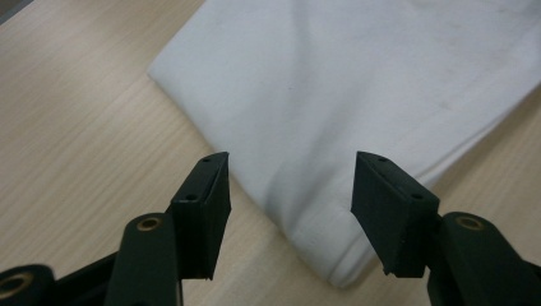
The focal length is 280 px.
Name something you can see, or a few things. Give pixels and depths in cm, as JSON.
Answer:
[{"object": "white cloth", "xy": [357, 96], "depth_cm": 13.8}]

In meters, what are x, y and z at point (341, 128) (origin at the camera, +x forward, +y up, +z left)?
(0.132, 0.012, -0.034)

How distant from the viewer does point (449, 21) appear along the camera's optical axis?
0.143 m

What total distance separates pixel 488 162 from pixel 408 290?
0.071m

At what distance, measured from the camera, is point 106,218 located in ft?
0.548

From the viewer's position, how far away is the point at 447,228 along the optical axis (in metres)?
0.062

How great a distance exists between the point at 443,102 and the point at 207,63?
5.12 inches

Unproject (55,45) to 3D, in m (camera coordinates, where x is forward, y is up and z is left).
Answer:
(0.265, 0.104, 0.207)

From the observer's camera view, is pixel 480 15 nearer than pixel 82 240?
Yes

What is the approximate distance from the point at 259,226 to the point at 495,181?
0.371 ft

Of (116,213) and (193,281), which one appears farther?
(116,213)

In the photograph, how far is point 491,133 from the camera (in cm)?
13.5

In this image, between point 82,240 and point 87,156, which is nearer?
point 82,240

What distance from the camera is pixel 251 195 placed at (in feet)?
0.456

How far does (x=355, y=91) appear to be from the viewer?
139 mm

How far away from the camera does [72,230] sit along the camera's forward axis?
16.9cm

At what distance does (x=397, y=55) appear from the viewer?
144mm

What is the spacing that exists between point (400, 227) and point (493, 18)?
0.131 m
